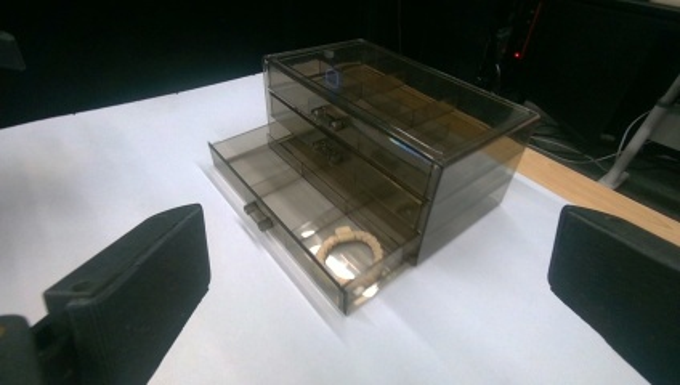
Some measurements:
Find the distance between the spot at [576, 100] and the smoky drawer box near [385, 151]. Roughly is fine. 151 cm
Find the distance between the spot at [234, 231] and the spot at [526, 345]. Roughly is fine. 25 cm
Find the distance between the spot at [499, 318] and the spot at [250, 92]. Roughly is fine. 45 cm
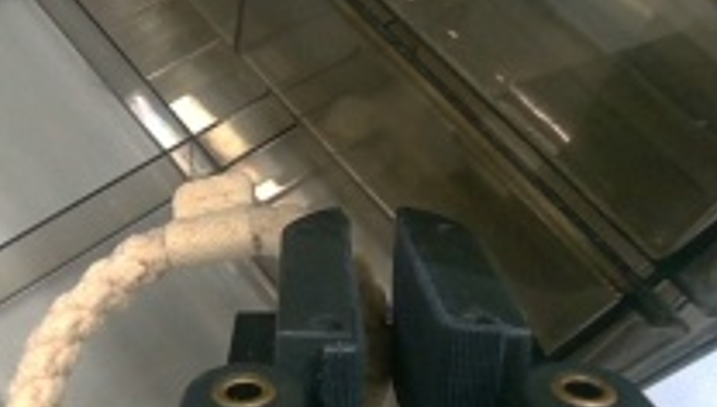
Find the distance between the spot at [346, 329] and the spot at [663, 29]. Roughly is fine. 4 cm
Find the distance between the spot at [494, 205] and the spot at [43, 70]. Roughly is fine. 12 cm
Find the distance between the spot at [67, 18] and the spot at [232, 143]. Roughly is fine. 5 cm
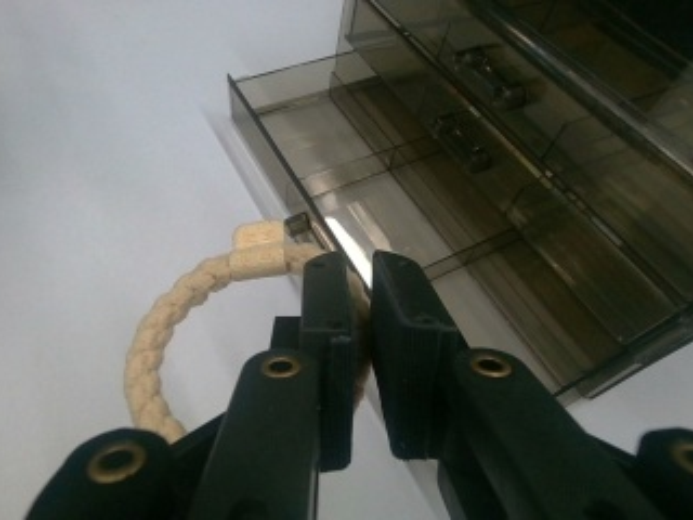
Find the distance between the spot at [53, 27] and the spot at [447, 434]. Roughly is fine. 37 cm
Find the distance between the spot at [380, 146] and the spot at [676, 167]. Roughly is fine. 16 cm
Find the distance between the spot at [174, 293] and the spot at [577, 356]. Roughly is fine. 19 cm
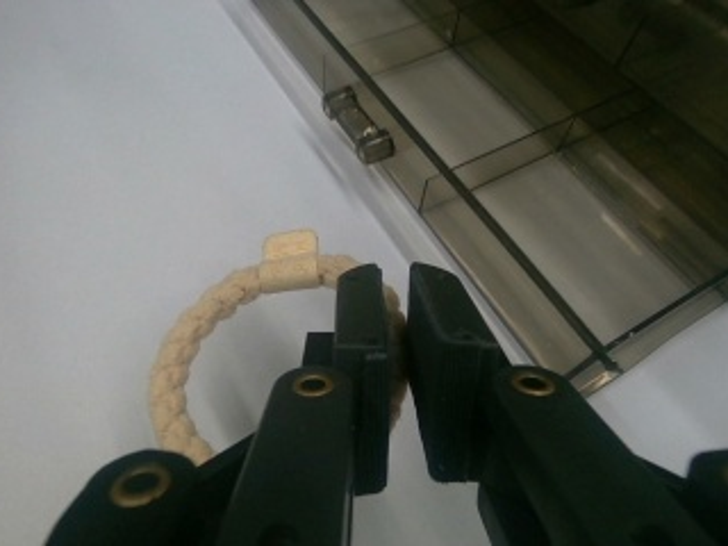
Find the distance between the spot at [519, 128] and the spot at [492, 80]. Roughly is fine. 3 cm
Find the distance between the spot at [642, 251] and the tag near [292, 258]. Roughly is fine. 13 cm
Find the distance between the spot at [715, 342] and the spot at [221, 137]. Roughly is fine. 18 cm
